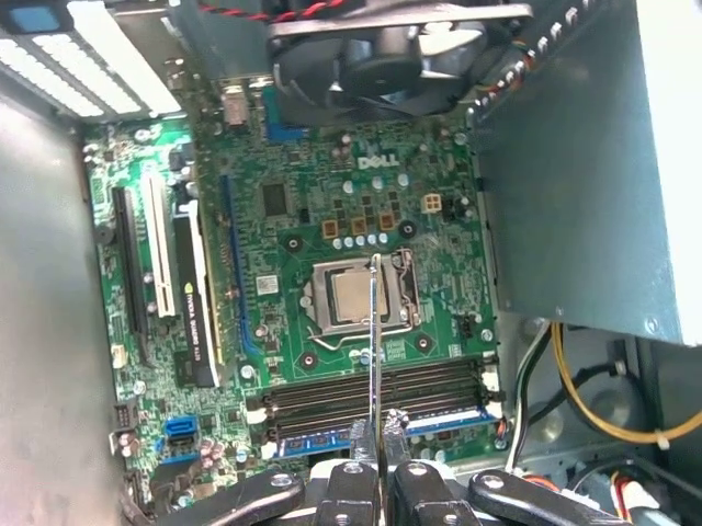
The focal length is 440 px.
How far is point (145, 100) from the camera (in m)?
0.247
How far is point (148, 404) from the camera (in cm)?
26.6
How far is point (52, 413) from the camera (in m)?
0.208
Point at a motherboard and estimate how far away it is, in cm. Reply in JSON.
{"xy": [242, 221], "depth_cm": 27.5}
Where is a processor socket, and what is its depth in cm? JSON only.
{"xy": [337, 289], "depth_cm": 27.3}
